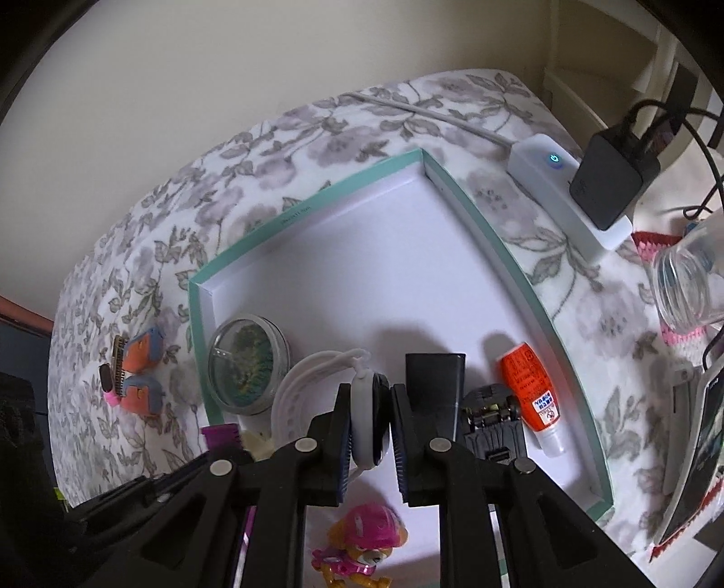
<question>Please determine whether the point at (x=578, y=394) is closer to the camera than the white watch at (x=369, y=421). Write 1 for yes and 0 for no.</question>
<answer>0</answer>
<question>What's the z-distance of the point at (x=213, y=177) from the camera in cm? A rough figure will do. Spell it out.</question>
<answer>twenty-nine centimetres</answer>
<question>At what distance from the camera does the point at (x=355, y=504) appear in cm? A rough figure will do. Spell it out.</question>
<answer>sixteen centimetres</answer>
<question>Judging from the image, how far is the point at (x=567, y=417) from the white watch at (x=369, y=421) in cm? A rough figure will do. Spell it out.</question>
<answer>thirteen centimetres</answer>
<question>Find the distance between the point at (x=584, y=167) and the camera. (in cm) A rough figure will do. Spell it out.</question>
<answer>twelve centimetres</answer>
